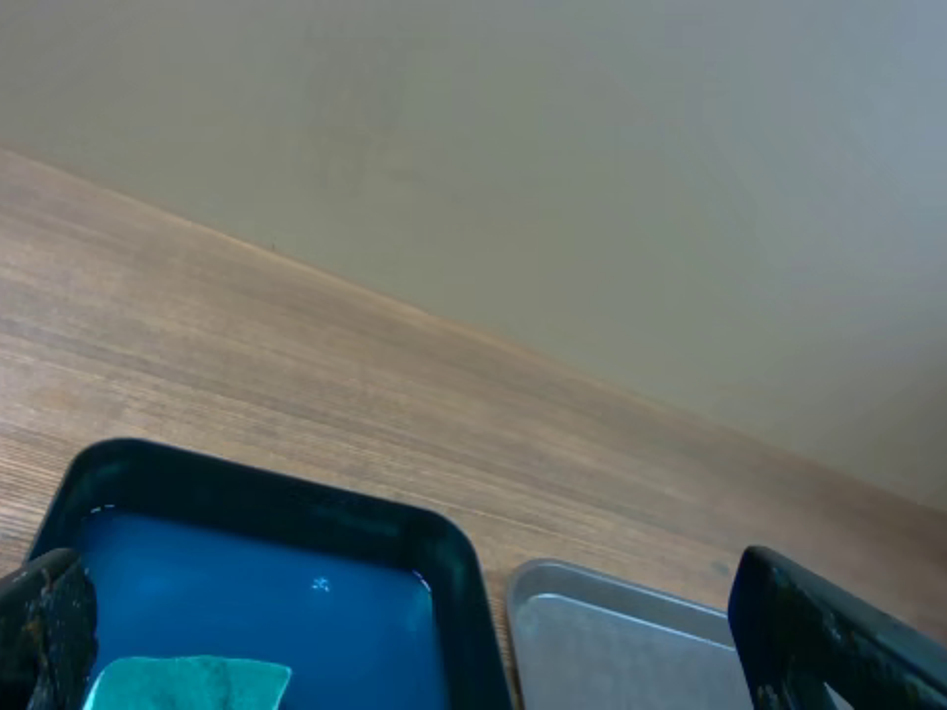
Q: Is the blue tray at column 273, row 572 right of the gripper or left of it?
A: left
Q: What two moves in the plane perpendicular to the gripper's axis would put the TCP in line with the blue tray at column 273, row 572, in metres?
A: 0.066 left, 0.152 down
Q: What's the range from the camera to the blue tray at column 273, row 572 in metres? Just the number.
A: 0.301
